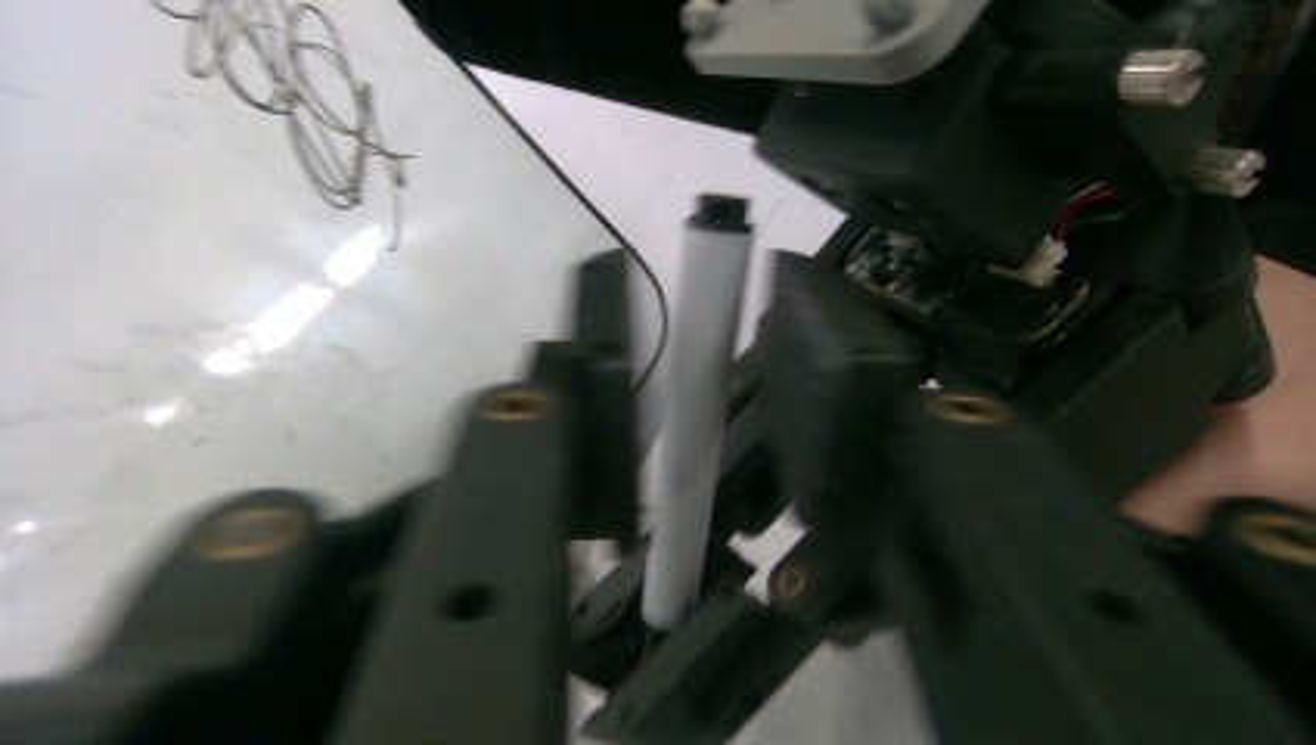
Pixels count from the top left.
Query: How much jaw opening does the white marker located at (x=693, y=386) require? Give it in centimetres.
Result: 1.1 centimetres
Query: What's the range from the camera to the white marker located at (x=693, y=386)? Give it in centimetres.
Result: 11.0 centimetres
